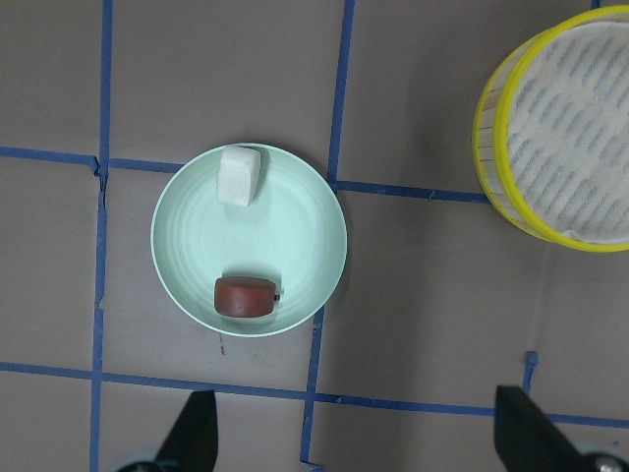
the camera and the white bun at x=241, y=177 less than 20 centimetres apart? nope
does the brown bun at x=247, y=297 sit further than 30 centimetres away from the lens yep
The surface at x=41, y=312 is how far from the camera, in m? Close to 0.51 metres.
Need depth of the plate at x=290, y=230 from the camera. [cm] The plate at x=290, y=230 sits about 49 centimetres away.
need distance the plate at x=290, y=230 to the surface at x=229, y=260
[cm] Approximately 7 centimetres.
